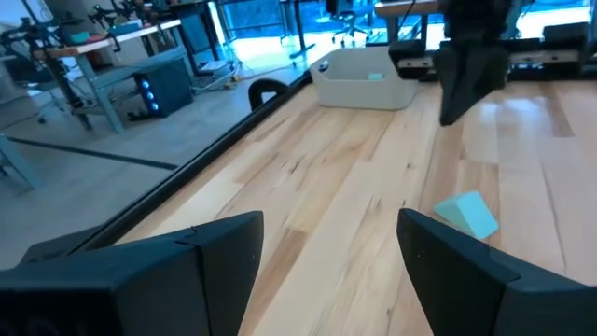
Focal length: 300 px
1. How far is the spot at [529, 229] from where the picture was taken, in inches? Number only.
11.2
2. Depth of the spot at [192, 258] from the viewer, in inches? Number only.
2.4
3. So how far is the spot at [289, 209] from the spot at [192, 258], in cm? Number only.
30.7
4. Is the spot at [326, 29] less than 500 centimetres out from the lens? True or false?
true
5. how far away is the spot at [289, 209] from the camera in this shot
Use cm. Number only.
36.6
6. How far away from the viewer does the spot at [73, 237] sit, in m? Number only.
0.847
